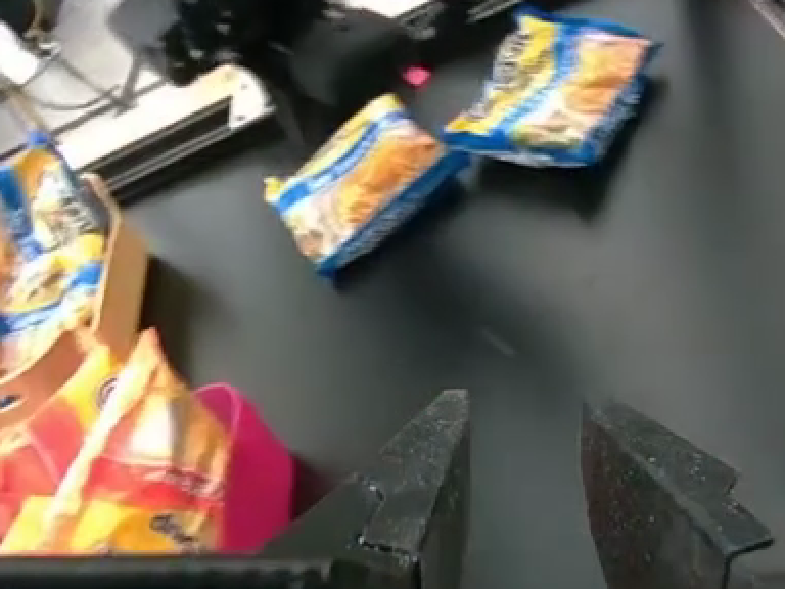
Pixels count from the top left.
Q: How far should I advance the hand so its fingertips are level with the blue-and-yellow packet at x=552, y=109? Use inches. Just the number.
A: 14.0
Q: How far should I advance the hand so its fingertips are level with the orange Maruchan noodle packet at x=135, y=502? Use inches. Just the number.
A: 5.0
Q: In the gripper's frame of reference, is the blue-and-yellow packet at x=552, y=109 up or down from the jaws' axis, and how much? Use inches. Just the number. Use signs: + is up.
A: 1.0
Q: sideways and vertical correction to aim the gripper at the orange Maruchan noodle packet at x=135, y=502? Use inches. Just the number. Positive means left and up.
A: [5.7, -4.4]
